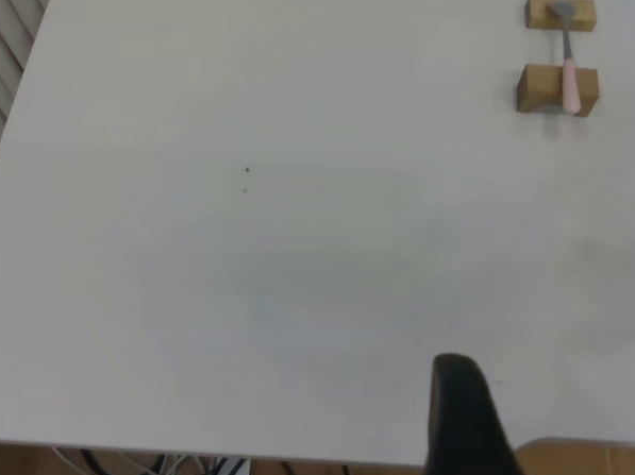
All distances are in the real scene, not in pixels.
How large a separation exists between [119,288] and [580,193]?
0.391m

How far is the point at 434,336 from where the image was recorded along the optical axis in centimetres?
50.1

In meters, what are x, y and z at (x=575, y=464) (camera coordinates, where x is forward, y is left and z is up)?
(1.216, -0.485, -0.428)

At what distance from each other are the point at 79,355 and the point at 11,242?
122 millimetres

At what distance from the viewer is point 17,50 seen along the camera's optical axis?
71.7cm

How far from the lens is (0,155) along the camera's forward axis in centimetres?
59.5

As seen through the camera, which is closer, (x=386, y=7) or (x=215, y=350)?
(x=215, y=350)

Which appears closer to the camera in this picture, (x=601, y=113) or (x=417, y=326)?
(x=417, y=326)

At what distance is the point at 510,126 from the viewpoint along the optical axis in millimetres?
589

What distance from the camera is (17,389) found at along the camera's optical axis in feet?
1.619

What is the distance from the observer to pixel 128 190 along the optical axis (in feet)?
1.876

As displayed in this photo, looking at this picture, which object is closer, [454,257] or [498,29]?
[454,257]

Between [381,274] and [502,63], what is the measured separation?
252mm

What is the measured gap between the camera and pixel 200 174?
0.578 meters

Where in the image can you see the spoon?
(568, 64)

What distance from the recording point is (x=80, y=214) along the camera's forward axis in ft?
1.846

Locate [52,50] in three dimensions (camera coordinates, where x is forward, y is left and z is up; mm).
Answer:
(650, 257, 182)

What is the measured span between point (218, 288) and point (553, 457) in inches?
37.48
